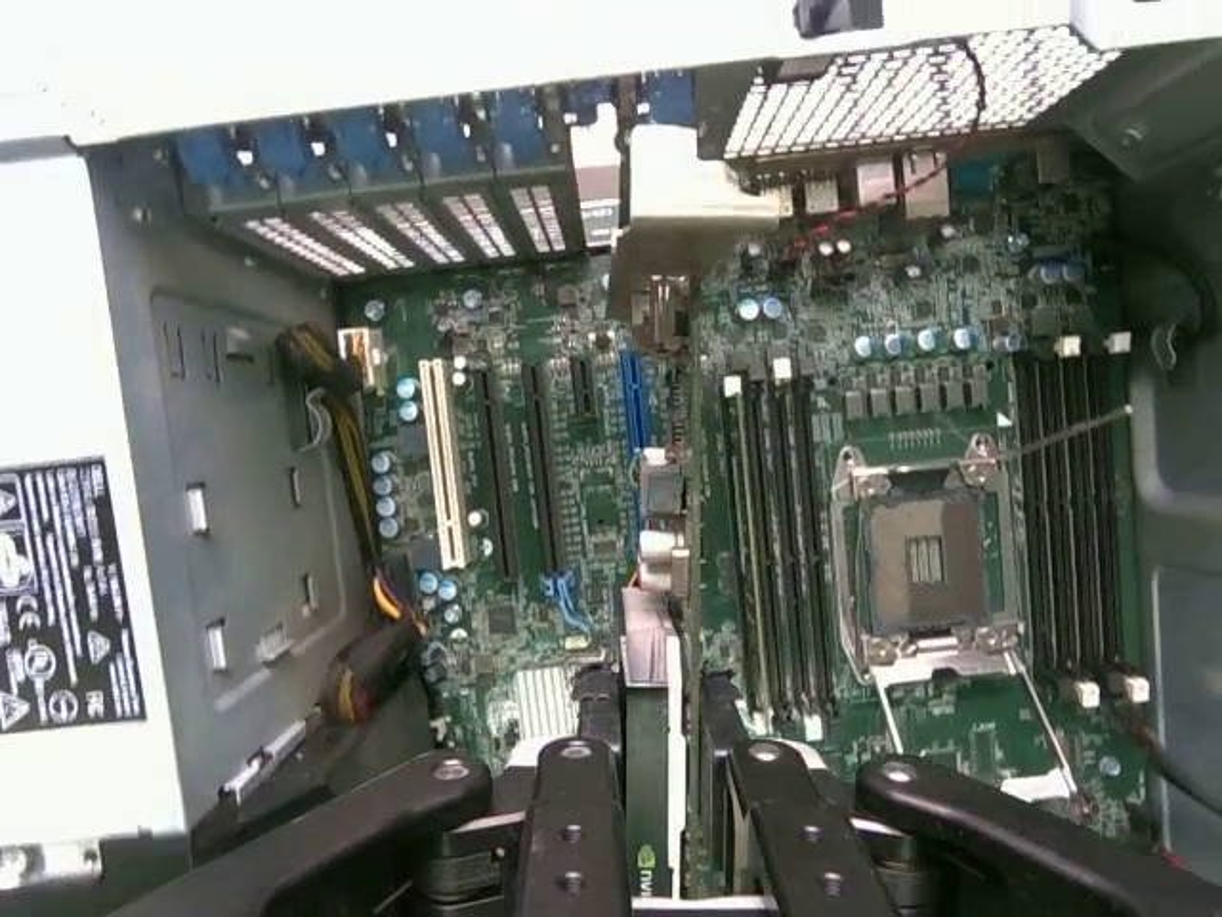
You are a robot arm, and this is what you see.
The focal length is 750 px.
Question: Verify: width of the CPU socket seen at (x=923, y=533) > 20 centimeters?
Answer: no

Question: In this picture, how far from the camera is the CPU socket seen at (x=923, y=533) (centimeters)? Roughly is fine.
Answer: Looks like 32 centimeters.

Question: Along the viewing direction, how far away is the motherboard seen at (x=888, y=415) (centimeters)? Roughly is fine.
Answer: 32 centimeters, roughly.

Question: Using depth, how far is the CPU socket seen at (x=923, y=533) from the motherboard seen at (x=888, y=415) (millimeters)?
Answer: Roughly 52 millimeters.

